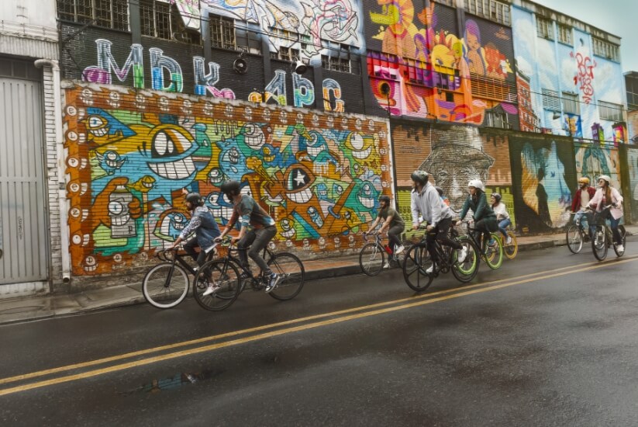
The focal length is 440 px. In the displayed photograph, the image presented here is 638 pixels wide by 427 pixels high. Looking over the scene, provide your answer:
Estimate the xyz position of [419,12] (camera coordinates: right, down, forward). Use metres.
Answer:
(3.92, -7.88, 17.27)

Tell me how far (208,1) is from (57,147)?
581 cm

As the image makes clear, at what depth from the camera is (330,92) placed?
47.1ft

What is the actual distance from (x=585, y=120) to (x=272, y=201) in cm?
1974

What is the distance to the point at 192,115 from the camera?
439 inches

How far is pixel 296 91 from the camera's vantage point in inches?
535

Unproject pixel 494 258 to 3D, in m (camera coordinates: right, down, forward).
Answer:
(3.81, 0.98, 9.55)

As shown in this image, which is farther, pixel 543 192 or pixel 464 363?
pixel 543 192

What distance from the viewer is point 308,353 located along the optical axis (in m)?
4.03

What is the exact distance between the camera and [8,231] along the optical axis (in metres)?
8.95

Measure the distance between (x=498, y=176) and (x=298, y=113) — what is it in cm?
997

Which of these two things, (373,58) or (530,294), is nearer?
(530,294)

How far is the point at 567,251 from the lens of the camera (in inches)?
481

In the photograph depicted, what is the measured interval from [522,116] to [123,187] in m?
17.8

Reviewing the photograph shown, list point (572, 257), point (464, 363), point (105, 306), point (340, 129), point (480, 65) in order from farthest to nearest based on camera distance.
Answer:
point (480, 65)
point (340, 129)
point (572, 257)
point (105, 306)
point (464, 363)

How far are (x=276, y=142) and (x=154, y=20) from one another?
14.4ft

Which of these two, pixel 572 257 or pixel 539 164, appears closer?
pixel 572 257

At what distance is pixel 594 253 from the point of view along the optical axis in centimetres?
935

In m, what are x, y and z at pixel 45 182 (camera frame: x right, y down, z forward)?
(-5.77, -0.65, 9.29)

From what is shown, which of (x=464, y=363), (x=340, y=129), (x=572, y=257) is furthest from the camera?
(x=340, y=129)

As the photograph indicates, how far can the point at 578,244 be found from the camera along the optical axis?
37.7ft

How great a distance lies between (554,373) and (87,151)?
381 inches

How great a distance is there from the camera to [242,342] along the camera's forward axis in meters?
4.50
